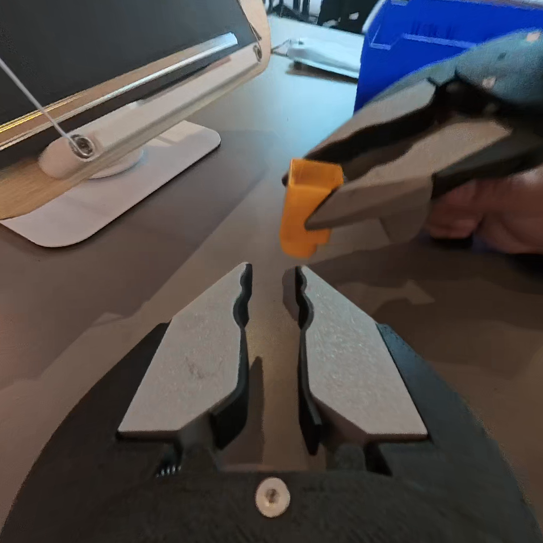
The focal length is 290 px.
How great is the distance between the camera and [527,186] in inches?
6.53

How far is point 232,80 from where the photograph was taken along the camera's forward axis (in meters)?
0.255

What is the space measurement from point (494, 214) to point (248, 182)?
21.0 cm

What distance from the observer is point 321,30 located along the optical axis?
675mm

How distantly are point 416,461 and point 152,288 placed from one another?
7.86 inches

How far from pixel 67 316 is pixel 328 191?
18.8cm

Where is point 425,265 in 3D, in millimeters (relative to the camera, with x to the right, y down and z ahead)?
(125, -3, 238)

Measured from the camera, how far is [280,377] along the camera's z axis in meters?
0.175

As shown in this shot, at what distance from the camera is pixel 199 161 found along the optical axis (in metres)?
0.327

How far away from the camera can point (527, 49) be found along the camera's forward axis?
16.1 cm

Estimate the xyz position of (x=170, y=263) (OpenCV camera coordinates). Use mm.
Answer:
(-80, -5, 231)

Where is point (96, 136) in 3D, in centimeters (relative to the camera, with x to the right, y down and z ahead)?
(-9.4, -7.1, 16.3)

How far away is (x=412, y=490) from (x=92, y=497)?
0.187 feet

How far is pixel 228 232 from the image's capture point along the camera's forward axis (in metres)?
0.257

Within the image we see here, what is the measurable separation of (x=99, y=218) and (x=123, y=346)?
131mm

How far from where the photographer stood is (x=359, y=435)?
0.061 m

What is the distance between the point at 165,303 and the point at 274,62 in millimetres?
515

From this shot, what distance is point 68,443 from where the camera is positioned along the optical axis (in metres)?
0.059
